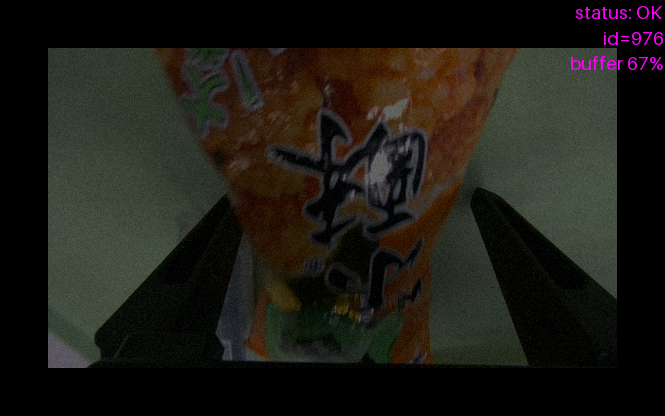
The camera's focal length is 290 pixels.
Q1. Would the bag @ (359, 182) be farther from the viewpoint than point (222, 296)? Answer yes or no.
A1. no

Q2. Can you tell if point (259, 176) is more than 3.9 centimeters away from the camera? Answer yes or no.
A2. yes

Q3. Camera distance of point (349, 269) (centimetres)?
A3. It's 7.3 centimeters away.

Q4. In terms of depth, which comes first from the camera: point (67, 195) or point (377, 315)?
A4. Point (377, 315) is the nearer one.

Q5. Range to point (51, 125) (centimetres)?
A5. 13.3 centimeters or so.

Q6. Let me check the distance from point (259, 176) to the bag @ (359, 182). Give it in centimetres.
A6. approx 2.1 centimeters

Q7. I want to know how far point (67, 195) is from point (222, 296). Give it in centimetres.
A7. About 13.0 centimeters, straight-line.

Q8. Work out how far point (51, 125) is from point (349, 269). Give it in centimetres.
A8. Best guess: 15.8 centimeters.

